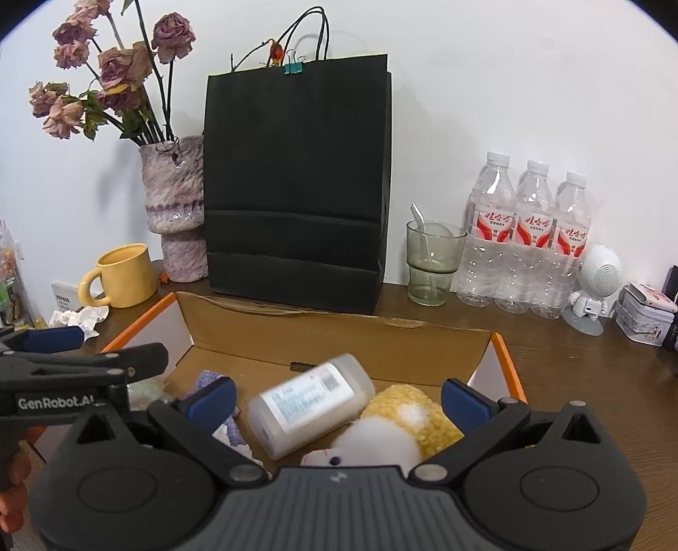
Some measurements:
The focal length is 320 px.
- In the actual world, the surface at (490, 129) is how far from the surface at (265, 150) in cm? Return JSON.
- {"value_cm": 31.3}
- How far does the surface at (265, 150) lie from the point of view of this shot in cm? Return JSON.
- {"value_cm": 35.2}
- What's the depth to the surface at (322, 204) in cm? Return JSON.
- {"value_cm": 36.5}
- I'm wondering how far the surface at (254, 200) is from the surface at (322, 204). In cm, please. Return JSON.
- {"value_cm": 9.6}
